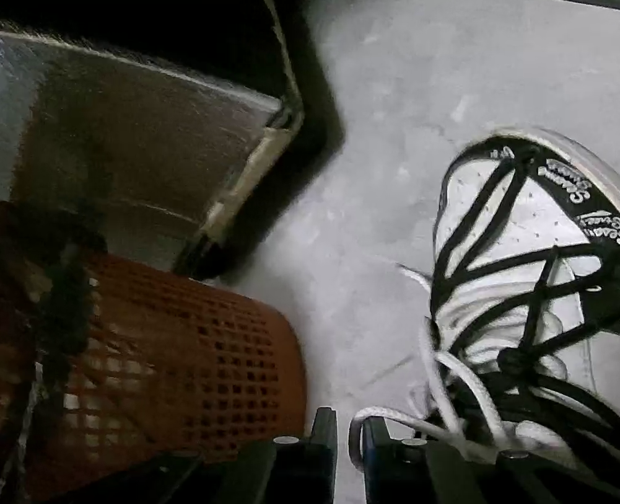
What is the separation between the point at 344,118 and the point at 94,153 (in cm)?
22.2

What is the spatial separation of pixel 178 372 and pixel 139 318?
0.046m

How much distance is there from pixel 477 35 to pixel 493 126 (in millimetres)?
82

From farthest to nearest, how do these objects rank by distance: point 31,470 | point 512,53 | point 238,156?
point 238,156
point 512,53
point 31,470

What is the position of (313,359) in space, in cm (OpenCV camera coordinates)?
(0.3, 9.0, 38.0)

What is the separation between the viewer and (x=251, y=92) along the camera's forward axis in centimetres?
34.7

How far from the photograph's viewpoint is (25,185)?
0.348m

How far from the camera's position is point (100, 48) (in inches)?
10.88

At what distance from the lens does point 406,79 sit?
13.76 inches

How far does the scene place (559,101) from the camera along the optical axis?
0.759 feet

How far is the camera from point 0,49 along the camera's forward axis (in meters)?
0.243

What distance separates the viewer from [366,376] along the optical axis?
324 millimetres

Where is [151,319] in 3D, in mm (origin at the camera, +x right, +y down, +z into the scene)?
(-114, 46, 312)

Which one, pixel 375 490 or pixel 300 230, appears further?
pixel 300 230

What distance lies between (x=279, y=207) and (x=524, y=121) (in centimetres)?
27.7

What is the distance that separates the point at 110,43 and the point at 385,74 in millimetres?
224

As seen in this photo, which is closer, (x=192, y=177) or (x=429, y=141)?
(x=429, y=141)

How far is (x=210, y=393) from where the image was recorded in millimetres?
316

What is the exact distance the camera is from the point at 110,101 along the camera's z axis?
0.312 m

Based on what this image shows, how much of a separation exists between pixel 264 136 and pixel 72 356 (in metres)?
0.229

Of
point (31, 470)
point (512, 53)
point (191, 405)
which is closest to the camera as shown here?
point (31, 470)

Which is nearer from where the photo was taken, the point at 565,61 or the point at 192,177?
the point at 565,61

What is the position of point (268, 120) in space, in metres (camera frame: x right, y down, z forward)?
(-0.035, -0.108, 0.364)
